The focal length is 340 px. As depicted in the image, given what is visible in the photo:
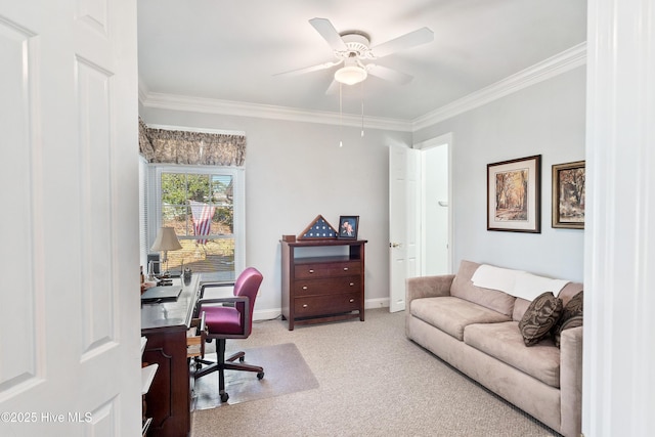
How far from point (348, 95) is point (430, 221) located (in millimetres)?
2439

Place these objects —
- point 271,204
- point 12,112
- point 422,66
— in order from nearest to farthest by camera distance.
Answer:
point 12,112, point 422,66, point 271,204

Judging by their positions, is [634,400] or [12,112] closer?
[634,400]

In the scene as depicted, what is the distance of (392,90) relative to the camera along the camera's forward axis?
3635 mm

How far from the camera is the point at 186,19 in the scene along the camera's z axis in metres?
2.27

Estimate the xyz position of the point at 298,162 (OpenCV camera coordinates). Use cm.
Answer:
(-38, -74, 439)

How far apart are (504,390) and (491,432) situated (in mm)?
382

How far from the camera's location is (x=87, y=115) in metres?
0.93

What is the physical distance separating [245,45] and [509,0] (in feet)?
6.10

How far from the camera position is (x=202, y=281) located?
157 inches

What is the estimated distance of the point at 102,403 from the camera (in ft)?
3.20

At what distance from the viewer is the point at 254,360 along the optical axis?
123 inches

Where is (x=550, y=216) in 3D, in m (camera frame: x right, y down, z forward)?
(2.01, -0.02, 3.03)

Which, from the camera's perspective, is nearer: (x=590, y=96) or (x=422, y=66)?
(x=590, y=96)

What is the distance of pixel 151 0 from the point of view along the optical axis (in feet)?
6.75

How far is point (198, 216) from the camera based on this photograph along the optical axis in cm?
403

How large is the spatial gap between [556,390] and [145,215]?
3.98 meters

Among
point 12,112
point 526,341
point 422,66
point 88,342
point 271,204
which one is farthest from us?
point 271,204

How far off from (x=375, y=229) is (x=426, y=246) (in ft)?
2.94

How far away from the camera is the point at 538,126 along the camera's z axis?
123 inches

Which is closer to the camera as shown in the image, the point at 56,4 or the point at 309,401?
the point at 56,4

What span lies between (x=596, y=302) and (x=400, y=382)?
2.39m

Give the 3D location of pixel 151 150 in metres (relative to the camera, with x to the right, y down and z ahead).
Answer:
(-1.87, -0.72, 3.57)
